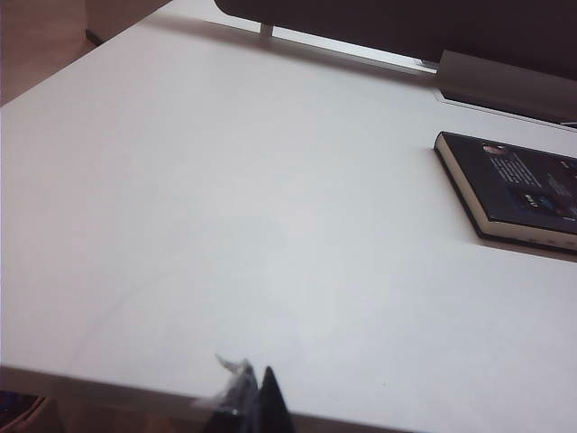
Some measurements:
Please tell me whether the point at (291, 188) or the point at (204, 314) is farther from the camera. the point at (291, 188)
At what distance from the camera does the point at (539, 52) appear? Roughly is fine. about 0.74 meters
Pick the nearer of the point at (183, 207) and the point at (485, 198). the point at (183, 207)
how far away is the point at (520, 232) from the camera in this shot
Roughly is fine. about 0.37 meters
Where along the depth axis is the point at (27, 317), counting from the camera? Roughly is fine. about 0.23 meters
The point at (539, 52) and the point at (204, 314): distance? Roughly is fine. about 0.78 meters
